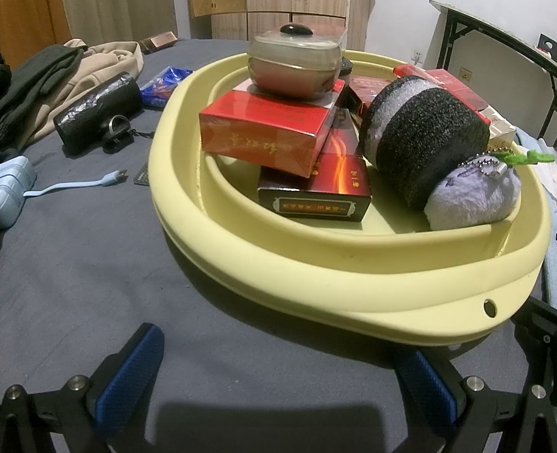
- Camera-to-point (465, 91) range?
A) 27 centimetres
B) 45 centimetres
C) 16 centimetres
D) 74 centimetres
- C) 16 centimetres
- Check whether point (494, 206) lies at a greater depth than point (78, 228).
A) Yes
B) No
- B) No
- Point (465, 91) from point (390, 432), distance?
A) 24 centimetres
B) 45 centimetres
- A) 24 centimetres
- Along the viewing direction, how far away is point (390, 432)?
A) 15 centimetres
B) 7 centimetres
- B) 7 centimetres
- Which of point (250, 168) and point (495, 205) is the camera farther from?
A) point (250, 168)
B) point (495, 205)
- A) point (250, 168)
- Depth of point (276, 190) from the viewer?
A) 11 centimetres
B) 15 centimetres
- A) 11 centimetres
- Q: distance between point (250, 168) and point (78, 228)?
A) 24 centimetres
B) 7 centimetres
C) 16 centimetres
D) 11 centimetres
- D) 11 centimetres
